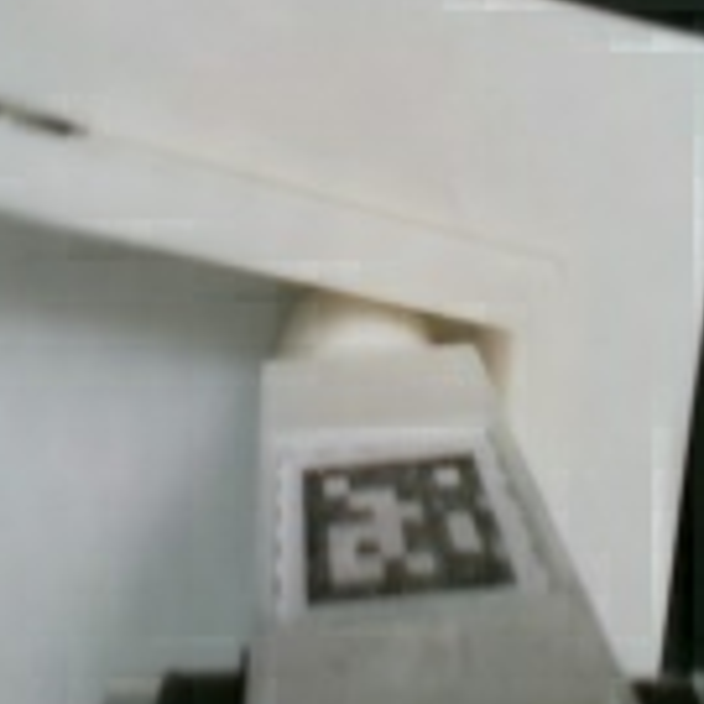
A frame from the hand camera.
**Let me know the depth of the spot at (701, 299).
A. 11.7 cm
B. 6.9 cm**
A.

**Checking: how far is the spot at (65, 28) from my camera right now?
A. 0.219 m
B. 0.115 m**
B.

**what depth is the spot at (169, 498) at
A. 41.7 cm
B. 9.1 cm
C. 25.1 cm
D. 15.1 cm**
D.

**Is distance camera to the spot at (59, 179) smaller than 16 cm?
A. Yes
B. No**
A.

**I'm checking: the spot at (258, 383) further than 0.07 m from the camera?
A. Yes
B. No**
A.

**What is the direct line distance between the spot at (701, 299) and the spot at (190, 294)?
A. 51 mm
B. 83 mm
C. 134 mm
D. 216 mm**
B.

